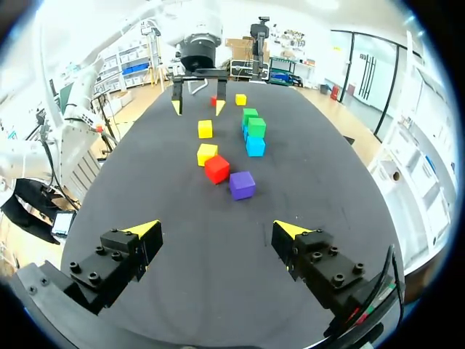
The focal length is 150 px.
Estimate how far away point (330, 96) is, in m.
3.366
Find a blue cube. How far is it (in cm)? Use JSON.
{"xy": [256, 145], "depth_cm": 28.5}
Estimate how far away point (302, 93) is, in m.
3.143
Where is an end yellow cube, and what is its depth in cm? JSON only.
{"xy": [241, 98], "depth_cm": 47.0}
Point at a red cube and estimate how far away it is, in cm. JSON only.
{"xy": [216, 166], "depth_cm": 23.9}
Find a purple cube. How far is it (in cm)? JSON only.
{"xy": [241, 182], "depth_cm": 21.9}
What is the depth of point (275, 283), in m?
0.143
